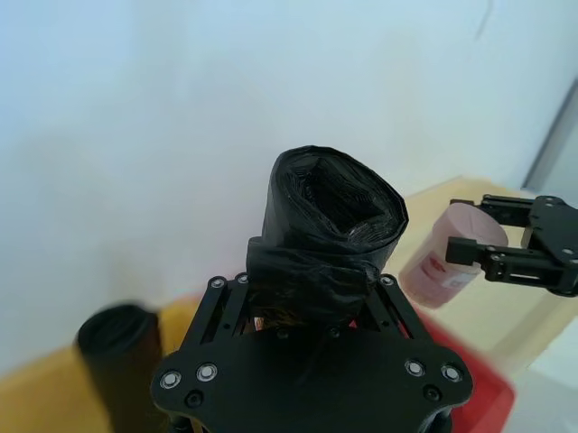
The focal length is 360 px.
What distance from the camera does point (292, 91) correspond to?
0.321 m

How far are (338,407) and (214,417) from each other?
0.111ft

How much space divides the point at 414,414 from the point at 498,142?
714mm

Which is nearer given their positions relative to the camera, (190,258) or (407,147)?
(190,258)

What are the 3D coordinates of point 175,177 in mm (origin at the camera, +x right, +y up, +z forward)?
(-91, 33, 287)

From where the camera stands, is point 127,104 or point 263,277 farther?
point 127,104

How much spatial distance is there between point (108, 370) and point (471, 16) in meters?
0.535

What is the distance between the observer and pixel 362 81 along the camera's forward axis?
37.4cm

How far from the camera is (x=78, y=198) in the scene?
0.824 ft

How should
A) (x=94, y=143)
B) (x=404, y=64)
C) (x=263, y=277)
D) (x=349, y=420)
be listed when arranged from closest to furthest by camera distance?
(x=349, y=420), (x=263, y=277), (x=94, y=143), (x=404, y=64)

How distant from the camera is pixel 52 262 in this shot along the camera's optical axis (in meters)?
0.262

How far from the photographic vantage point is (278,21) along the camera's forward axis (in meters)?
0.285

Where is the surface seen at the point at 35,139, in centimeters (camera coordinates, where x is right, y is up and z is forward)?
(-15.8, 4.9, 22.0)

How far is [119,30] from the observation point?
22.2 centimetres

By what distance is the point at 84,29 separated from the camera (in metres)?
0.211

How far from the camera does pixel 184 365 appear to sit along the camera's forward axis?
0.110 meters

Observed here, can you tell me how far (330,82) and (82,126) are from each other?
222mm

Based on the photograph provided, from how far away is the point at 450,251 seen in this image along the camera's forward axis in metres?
0.234

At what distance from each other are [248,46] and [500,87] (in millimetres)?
486

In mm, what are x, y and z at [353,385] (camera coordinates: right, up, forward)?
(19, -49, 103)

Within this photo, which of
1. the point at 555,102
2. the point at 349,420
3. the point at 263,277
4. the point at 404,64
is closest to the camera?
the point at 349,420

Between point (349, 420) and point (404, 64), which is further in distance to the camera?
point (404, 64)

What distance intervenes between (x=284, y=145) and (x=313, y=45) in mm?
93
